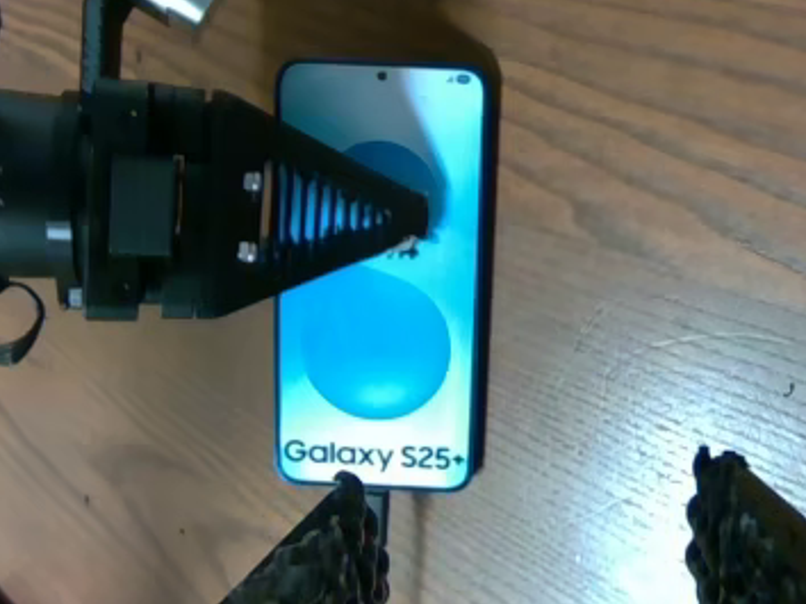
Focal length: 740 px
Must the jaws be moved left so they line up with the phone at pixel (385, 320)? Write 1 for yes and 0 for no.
1
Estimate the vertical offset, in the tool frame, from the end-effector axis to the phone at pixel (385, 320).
down 0.060 m
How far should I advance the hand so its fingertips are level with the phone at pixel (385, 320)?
0.168 m
